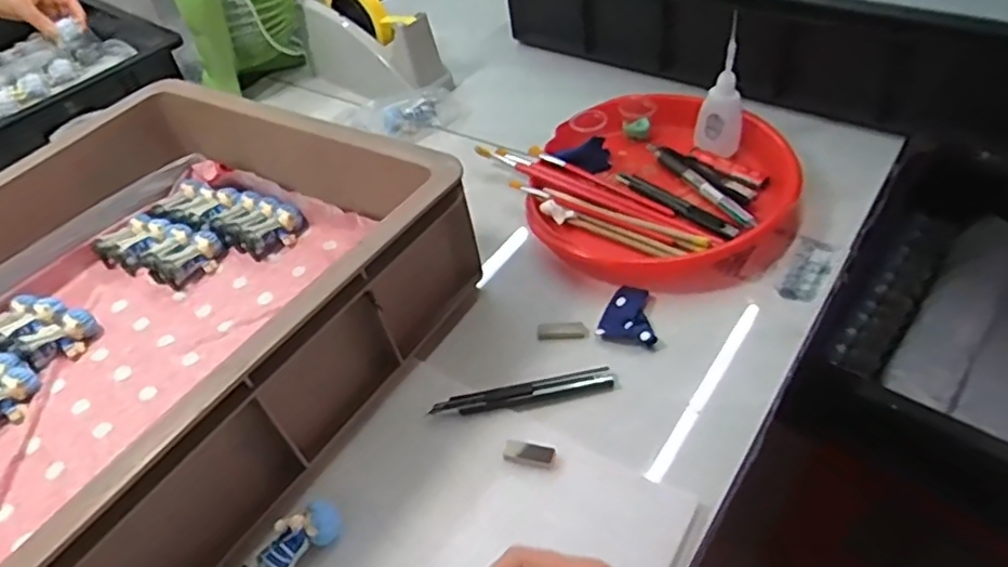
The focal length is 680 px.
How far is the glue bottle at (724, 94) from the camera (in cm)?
64.3
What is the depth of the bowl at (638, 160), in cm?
63.7
